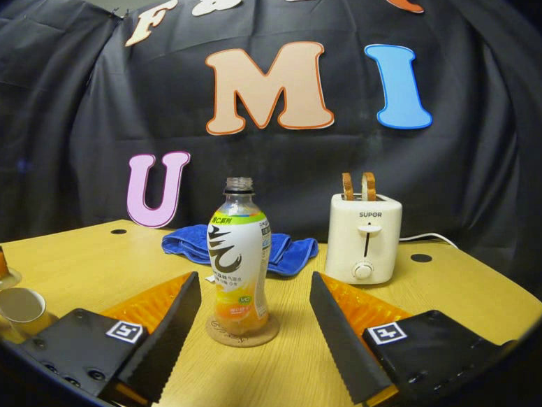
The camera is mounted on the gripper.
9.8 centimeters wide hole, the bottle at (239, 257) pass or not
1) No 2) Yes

2) Yes

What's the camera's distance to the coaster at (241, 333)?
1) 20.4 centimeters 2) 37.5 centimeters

1) 20.4 centimeters

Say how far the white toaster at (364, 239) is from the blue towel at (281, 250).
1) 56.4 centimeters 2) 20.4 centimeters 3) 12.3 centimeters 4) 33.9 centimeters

2) 20.4 centimeters

